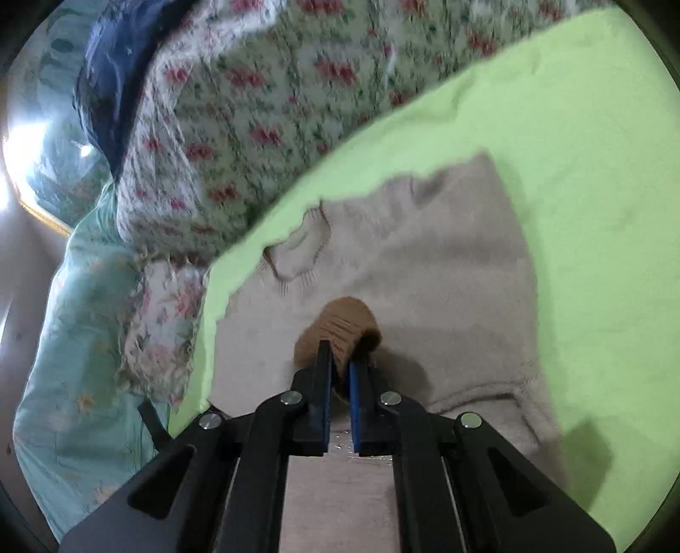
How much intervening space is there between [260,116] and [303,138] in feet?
0.241

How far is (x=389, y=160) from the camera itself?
0.276 metres

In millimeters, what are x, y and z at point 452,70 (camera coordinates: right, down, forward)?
(147, -267, 229)

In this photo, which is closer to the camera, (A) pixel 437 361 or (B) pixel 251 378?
(A) pixel 437 361

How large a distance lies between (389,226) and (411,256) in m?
0.038

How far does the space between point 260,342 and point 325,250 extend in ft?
0.521

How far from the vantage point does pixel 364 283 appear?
0.795ft

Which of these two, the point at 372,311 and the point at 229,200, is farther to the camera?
the point at 229,200

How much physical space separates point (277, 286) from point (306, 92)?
26.8cm

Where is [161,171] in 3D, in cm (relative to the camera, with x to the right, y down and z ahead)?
(-32.7, -20.1, 37.2)

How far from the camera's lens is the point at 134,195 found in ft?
1.411

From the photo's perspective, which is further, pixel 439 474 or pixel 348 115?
pixel 348 115

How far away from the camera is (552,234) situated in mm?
125

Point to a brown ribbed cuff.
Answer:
(340, 328)

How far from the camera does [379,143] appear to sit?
11.59 inches

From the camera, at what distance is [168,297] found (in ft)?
1.882

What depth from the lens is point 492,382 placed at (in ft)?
0.421

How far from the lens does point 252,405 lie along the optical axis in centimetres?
30.1

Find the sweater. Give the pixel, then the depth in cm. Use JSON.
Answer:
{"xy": [425, 264], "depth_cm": 19.8}
